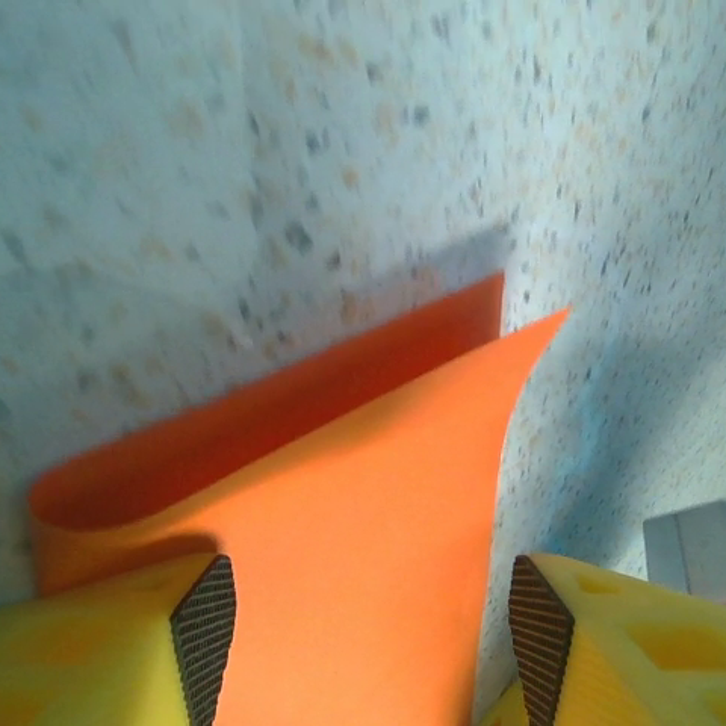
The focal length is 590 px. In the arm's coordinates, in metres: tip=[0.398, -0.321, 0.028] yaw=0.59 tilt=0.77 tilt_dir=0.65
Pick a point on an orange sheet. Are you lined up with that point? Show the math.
Orange sheet: pixel (339, 477)
Spot straight below the gripper: (305, 527)
Offset right in the picture: about 0.008 m
Offset up in the picture: about 0.007 m
Picture right, in the arm's axes = (cos(yaw), sin(yaw)) = (cos(0.59), sin(0.59)) = (0.831, 0.556)
Picture up, in the arm's axes = (-sin(yaw), cos(yaw)) = (-0.556, 0.831)
Move = offset right * picture right + offset up * picture up = 0.008 * (0.831, 0.556) + 0.007 * (-0.556, 0.831) = (0.003, 0.010) m
Target = tip + move = (0.398, -0.321) + (0.003, 0.010) = (0.401, -0.311) m
Distance to move = sqrt(0.003^2 + 0.010^2) = 0.010 m
Lined up (within 0.02 m)? 0.010 < 0.02, so yes
